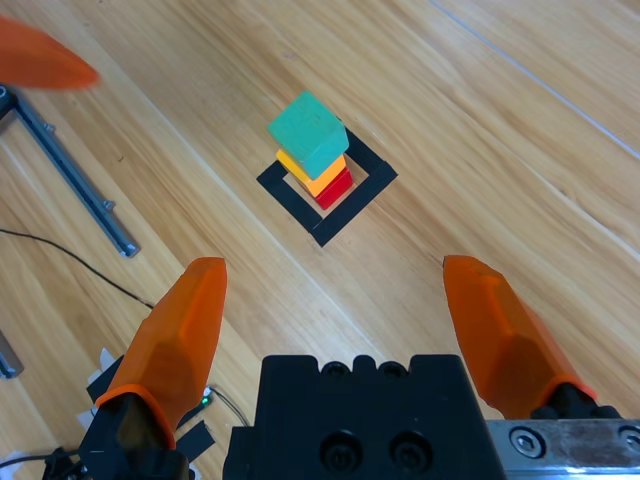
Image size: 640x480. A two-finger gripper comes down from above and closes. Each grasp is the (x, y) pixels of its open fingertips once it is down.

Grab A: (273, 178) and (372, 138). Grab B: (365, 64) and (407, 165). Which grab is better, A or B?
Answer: A

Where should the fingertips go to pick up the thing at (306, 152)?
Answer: [[284, 173], [344, 117]]

